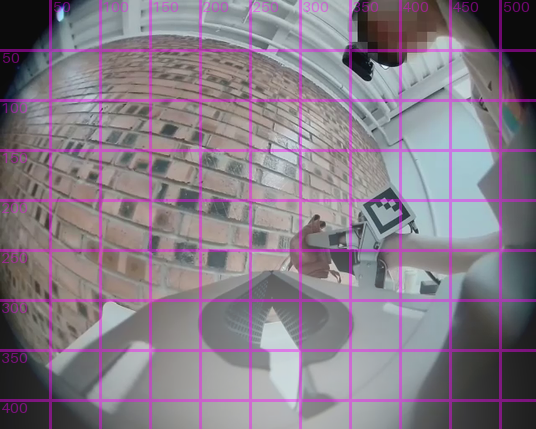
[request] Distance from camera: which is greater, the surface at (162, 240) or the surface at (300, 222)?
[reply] The surface at (300, 222) is the more distant one.
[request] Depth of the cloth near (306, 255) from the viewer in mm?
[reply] Maybe 239 mm.
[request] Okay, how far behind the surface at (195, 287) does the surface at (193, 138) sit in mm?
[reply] The surface at (193, 138) is 59 mm farther back.
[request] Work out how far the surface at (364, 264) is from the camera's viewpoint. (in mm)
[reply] It's roughly 168 mm from the lens.
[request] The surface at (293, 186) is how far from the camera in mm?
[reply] The camera is 417 mm from the surface at (293, 186).
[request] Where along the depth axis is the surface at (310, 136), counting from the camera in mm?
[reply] Depth: 530 mm.
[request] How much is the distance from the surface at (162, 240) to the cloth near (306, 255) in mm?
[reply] Close to 315 mm.
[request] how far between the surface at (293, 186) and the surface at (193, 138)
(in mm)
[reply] About 345 mm apart.
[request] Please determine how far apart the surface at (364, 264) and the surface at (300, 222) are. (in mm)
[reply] That's roughly 243 mm.
